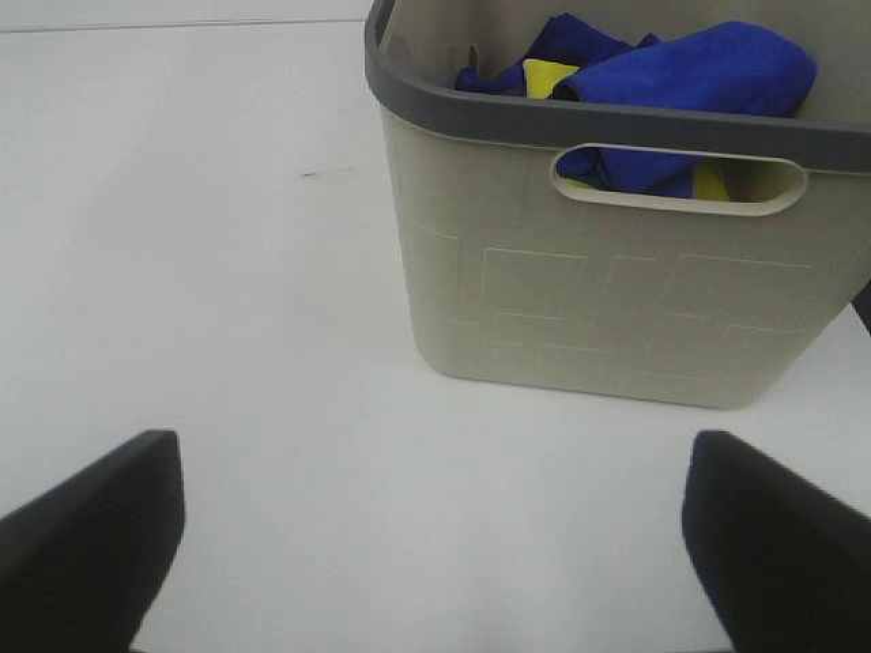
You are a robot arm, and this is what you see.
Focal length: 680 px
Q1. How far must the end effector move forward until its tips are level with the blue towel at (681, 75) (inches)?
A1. 12.9in

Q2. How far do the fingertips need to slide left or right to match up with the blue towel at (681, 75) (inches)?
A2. 6.0in right

